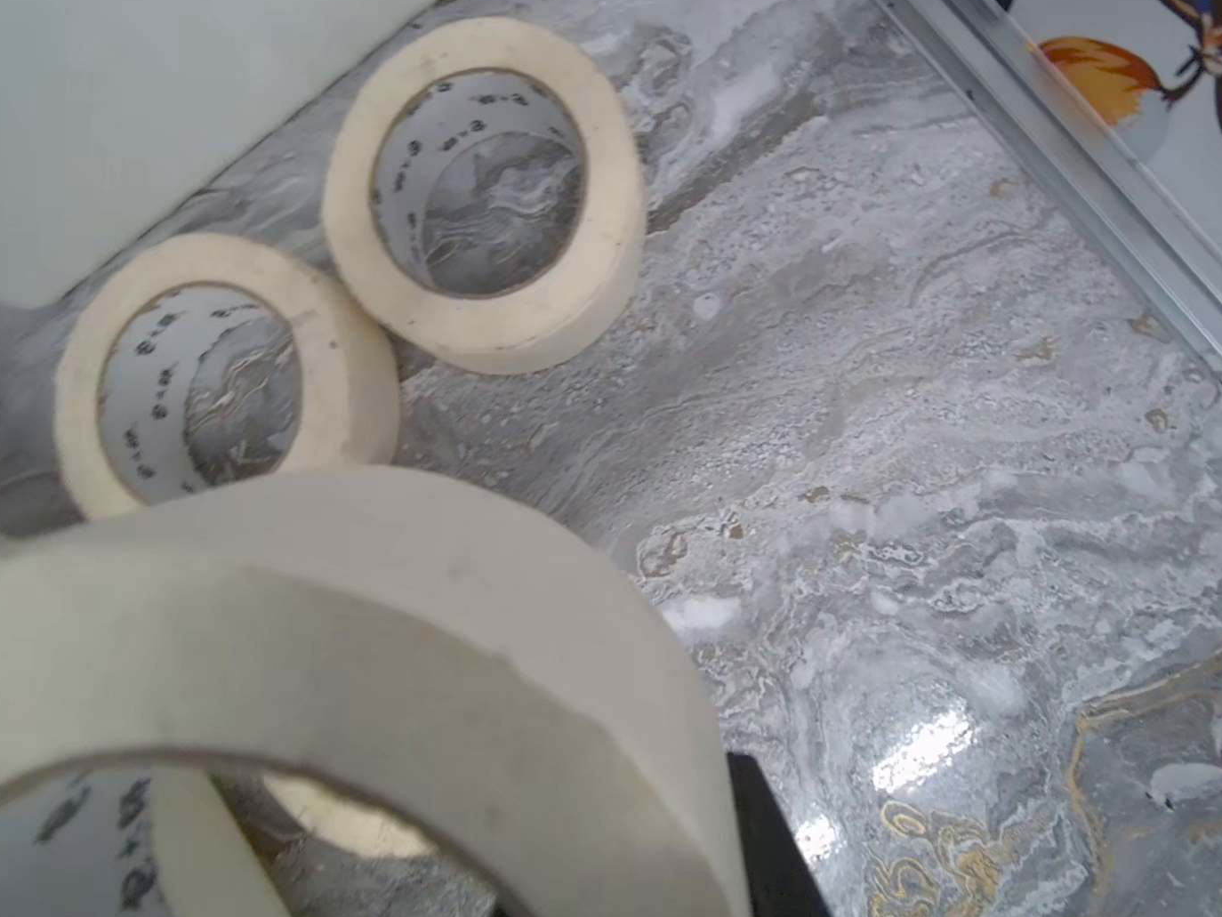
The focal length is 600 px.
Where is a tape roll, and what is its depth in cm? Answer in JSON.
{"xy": [486, 79], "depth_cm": 22.5}
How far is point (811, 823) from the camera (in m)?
0.222
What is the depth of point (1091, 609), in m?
0.220
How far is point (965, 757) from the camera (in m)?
0.219
